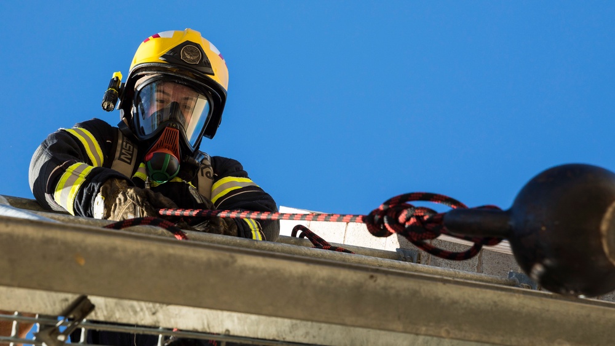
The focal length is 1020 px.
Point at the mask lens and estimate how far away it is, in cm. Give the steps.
Location: (171, 109)
Endpoints: (135, 104), (209, 114)
Size in the image = √((209 − 135)² + (114 − 104)²) = 75 px
Real size ≈ 18.6 cm
Distance = focal length × real size / size in the image = 1020 × 18.6 / 75 = 253.0 cm
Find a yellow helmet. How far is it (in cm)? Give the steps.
Location: (180, 69)
Endpoints: (132, 62), (226, 89)
Size in the image = √((226 − 132)² + (89 − 62)²) = 98 px
Real size ≈ 25.0 cm
Distance = focal length × real size / size in the image = 1020 × 25.0 / 98 = 260.2 cm
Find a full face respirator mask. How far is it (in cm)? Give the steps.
Location: (170, 123)
Endpoints: (160, 182), (176, 80)
Size in the image = √((176 − 160)² + (182 − 80)²) = 103 px
Real size ≈ 25.5 cm
Distance = focal length × real size / size in the image = 1020 × 25.5 / 103 = 252.5 cm
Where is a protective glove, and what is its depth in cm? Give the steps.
Location: (127, 201)
Endpoints: (94, 200), (176, 205)
Size in the image = √((176 − 94)² + (205 − 200)²) = 82 px
Real size ≈ 17.7 cm
Distance = focal length × real size / size in the image = 1020 × 17.7 / 82 = 220.2 cm
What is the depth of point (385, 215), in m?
1.43
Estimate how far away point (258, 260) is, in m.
1.30
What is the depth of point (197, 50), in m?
2.64
